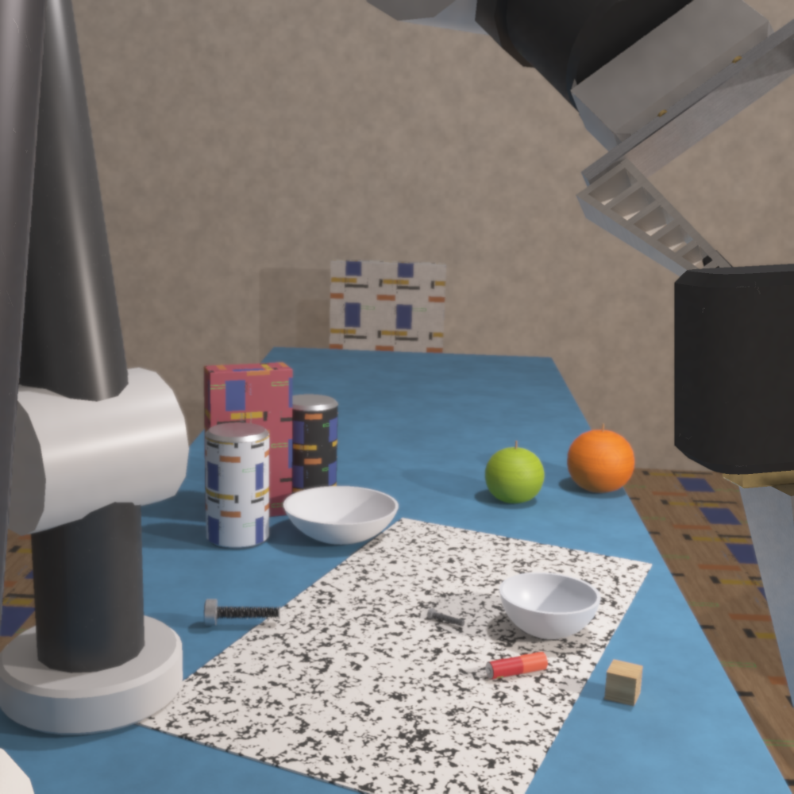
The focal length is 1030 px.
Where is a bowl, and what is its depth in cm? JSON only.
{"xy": [341, 511], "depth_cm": 116.5}
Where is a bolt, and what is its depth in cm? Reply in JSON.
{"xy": [445, 618], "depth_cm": 92.0}
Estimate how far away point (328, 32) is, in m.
3.84
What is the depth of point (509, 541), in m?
1.12
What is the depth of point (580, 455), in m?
1.27
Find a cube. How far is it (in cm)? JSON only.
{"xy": [623, 682], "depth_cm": 79.6}
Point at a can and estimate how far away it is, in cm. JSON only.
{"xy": [314, 441], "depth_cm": 119.6}
